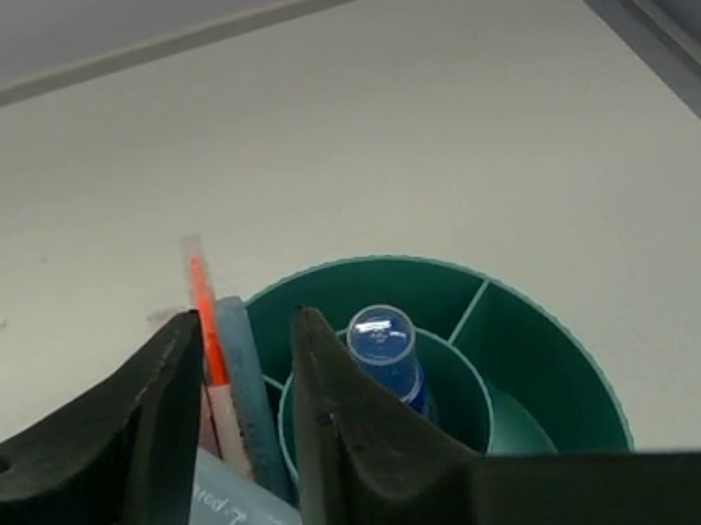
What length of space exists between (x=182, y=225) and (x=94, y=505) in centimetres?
35.6

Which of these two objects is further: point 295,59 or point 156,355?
point 295,59

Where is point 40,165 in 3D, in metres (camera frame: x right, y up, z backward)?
(-0.195, 0.061, -0.447)

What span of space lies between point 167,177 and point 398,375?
28.3cm

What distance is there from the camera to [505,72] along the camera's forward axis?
0.47 meters

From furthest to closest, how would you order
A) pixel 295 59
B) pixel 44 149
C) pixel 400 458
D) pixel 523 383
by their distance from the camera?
pixel 295 59
pixel 44 149
pixel 523 383
pixel 400 458

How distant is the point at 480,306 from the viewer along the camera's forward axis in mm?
271

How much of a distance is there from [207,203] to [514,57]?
0.22 m

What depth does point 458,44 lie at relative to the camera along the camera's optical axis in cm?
48.9

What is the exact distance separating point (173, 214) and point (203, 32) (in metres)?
0.17

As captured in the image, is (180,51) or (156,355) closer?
(156,355)

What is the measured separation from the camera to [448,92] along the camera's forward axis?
0.46m

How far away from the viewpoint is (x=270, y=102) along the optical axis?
1.535 feet

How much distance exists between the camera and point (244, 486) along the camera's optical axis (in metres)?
0.22

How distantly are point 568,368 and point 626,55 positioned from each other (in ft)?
0.93

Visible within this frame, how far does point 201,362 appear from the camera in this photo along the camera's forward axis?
14.9cm

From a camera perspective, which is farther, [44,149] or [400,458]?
[44,149]

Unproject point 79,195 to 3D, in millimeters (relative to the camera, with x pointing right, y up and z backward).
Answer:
(-163, 40, -430)

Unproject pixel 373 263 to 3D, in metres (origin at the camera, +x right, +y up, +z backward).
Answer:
(0.008, 0.000, -0.279)

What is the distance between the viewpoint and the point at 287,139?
448mm

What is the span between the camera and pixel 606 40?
48.1 cm

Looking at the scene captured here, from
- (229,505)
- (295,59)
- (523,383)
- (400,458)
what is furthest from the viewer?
(295,59)

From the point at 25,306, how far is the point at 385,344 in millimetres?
268
